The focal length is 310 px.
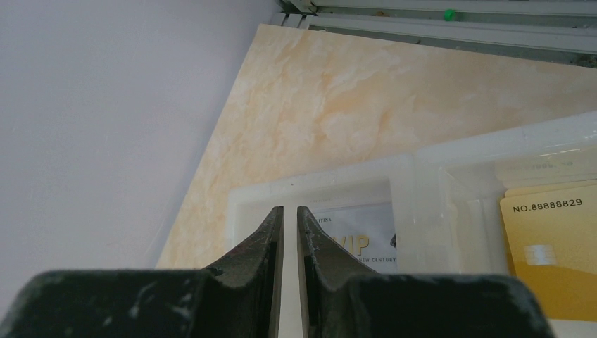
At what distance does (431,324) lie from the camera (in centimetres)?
3.0

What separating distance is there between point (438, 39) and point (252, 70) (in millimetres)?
196

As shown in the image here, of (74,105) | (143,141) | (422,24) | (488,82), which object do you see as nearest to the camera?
(488,82)

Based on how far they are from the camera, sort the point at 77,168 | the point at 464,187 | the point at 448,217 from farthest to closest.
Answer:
the point at 77,168 > the point at 464,187 > the point at 448,217

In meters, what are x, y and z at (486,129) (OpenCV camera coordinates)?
(0.111, -0.025, 0.179)

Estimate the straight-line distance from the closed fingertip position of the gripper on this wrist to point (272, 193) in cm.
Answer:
2.6

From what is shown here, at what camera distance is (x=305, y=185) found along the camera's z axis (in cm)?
15.8

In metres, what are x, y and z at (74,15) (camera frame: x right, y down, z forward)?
(-0.187, -0.130, 0.251)

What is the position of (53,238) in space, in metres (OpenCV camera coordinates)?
(-0.252, 0.069, 0.309)

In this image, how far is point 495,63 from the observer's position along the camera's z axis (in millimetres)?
183

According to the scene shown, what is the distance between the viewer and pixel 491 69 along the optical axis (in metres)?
0.18

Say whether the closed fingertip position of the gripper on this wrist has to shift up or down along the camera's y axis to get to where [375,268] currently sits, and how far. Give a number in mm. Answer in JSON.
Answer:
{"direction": "down", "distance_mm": 37}

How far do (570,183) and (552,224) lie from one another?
0.065ft

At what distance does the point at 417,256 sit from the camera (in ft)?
0.38

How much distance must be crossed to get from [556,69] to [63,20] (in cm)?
35.1

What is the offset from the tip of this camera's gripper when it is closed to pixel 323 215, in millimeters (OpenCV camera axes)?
(21, 10, 60)

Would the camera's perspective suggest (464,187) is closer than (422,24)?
Yes

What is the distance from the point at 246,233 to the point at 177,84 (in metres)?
0.22

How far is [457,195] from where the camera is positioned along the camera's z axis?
0.402 ft

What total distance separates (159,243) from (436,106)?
0.36 m

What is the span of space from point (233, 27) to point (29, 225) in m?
0.29

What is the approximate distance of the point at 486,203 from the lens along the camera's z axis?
16.5cm

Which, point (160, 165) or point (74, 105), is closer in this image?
point (74, 105)

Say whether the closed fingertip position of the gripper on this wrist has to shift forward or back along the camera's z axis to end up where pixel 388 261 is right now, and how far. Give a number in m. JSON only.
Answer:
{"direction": "forward", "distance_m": 0.026}

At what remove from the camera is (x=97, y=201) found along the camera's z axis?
1.058 ft

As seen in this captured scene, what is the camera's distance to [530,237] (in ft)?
0.46
